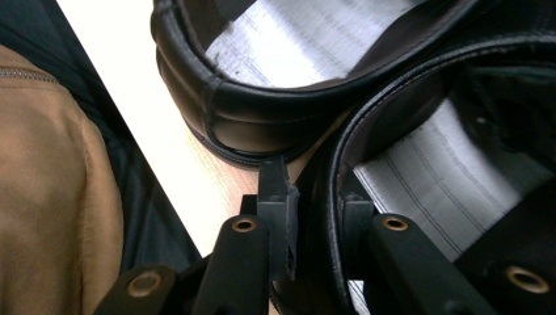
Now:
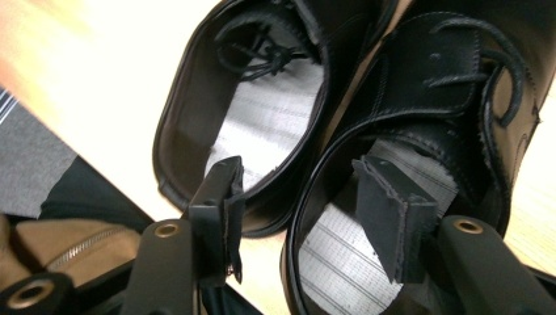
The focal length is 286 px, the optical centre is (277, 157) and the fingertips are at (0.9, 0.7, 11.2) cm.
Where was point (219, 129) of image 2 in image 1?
[249, 5]
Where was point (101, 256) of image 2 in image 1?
[8, 97]
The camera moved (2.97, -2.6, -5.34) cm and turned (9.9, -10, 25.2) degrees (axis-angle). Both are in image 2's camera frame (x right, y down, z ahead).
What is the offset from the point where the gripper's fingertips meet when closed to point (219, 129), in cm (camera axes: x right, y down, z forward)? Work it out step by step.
Match in image 1: (249, 5)
Lens distortion: small
Without the rotation = (249, 5) rotated by (-9.9, 10, -25.2) degrees = (251, 78)
Parallax in y = 78 − 129 = -51 px
Pixels from centre = 78 − 157 = -79 px
Depth = (focal length × move down − pixels from centre × move ahead) ÷ parallax = (286 × (-2.6) − (-79) × (-5.34)) ÷ (-51) = (-743.6 − 421.86) ÷ (-51) = -1165.46 ÷ (-51) = 22.9 cm
Right of the camera = (x − centre x) × depth ÷ focal length = (219 − 277) × 22.9 ÷ 286 = -4.6 cm
Down from the camera = (y − centre y) × depth ÷ focal length = (129 − 157) × 22.9 ÷ 286 = -2.2 cm
From the fingertips = (right, down, depth) − fingertips = (-4.6, -2.2, 22.9) − (0.9, 0.7, 11.2) = (-5.5, -2.9, 11.7) cm
Between the fingers? no
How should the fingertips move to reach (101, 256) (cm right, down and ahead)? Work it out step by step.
Match in image 1: (8, 97)
Lens distortion: small
Without the rotation = (8, 97) rotated by (-9.9, 10, -25.2) degrees = (96, 246)
Parallax in y = 246 − 256 = -10 px
Pixels from centre = 246 − 157 = 89 px
Depth = (focal length × move down − pixels from centre × move ahead) ÷ parallax = (286 × (-2.6) − 89 × (-5.34)) ÷ (-10) = (-743.6 − (-475.26)) ÷ (-10) = -268.34 ÷ (-10) = 26.8 cm
Right of the camera ≈ -16.6 cm
Down from the camera ≈ 9.4 cm
From the fingertips = (right, down, depth) − fingertips = (-16.6, 9.4, 26.8) − (0.9, 0.7, 11.2) = (-17.5, 8.7, 15.6) cm
Between the fingers? no
